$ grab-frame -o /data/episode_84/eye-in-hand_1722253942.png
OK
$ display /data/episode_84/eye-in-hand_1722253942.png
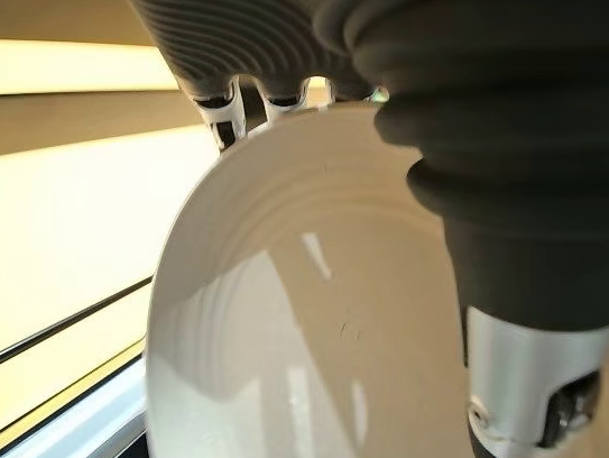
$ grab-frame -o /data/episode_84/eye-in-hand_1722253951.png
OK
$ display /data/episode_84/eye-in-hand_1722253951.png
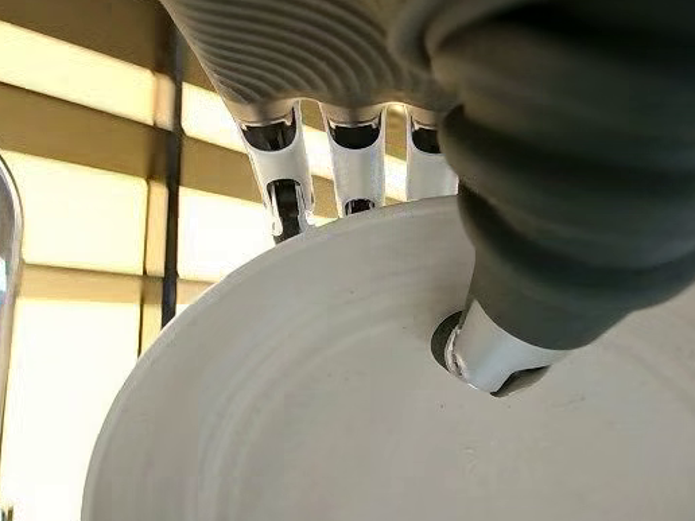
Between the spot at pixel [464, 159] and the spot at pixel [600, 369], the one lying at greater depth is the spot at pixel [600, 369].
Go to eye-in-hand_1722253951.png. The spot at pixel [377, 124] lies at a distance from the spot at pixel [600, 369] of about ten centimetres.
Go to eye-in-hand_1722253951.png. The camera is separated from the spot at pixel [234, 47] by nine centimetres.
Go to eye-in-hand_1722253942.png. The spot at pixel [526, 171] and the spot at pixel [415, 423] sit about twelve centimetres from each other.
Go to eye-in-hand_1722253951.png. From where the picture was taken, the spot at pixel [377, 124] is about twelve centimetres away.
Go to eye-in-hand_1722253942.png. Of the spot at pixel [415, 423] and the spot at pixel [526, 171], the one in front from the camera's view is the spot at pixel [526, 171].
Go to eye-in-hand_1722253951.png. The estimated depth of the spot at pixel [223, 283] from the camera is twelve centimetres.
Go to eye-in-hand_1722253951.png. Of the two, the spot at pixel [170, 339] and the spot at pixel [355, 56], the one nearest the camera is the spot at pixel [355, 56].
